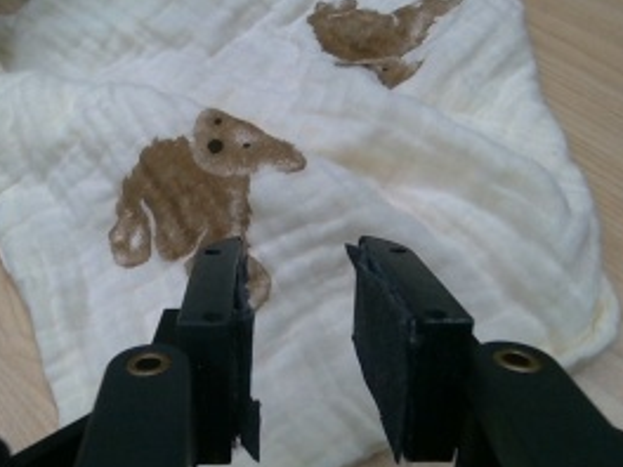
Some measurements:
Less than 17 centimetres between the lens and the surface at (385, 45)?
nope
Less than 24 centimetres between the lens and the surface at (548, 317)?
yep
Less than 30 centimetres between the lens and the surface at (449, 34)?
yep
Less than 13 centimetres between the lens and the surface at (605, 215)?
nope
Less than 40 centimetres between the lens and the surface at (525, 170)?
yep
Less than 9.5 centimetres between the lens and the surface at (173, 357)?
yep
